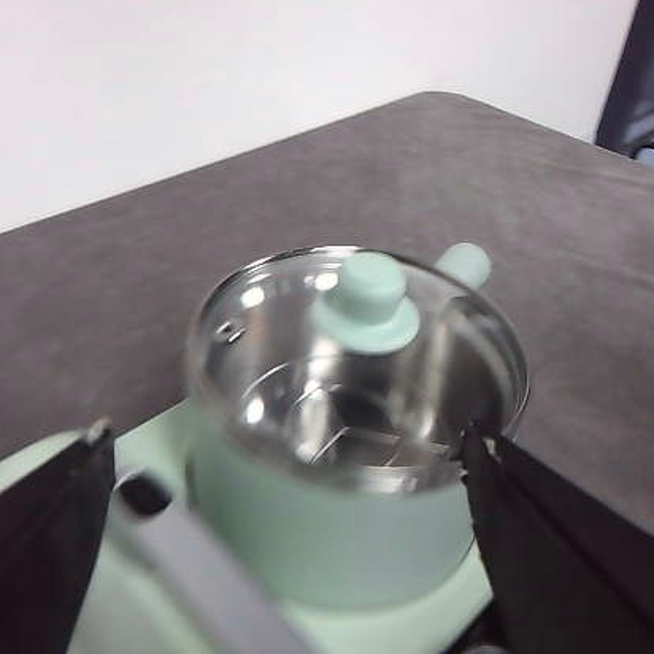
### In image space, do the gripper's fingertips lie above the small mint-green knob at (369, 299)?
no

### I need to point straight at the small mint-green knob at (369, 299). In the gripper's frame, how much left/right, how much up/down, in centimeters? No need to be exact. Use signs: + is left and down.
(-3, 5)

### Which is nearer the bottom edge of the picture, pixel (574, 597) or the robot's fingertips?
pixel (574, 597)

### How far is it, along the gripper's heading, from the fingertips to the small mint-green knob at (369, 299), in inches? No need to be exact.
7

